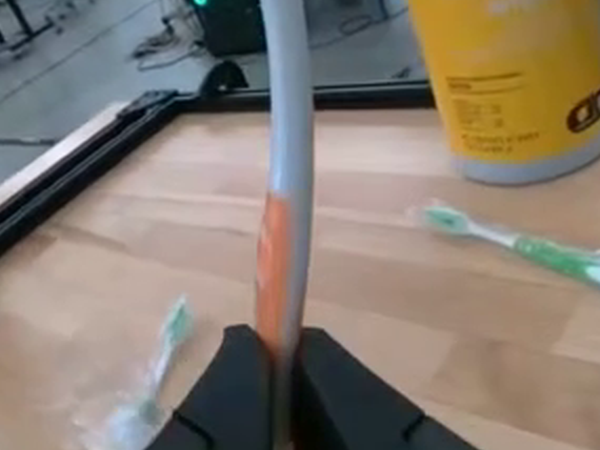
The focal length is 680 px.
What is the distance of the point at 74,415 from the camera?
420mm

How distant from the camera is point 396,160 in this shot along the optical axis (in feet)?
1.82

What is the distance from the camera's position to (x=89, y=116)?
3.92 meters

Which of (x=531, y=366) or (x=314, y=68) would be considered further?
(x=314, y=68)

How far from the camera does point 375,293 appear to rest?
1.396ft

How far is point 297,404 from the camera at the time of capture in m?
0.09

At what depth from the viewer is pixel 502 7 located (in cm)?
40.4

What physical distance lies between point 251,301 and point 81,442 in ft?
0.48

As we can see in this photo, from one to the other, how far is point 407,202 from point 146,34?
4829 mm

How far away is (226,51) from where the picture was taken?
12.914 feet

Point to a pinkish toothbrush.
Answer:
(276, 186)

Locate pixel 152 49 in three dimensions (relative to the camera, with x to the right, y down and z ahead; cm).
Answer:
(-99.7, -118.0, 453.5)

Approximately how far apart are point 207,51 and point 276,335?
419.3 cm

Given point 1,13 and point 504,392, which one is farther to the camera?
point 1,13

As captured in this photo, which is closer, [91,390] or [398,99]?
[91,390]

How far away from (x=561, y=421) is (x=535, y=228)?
0.481 feet

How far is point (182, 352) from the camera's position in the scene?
17.28 inches

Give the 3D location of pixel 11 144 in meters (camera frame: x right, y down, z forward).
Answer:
(-1.744, -0.492, 3.966)
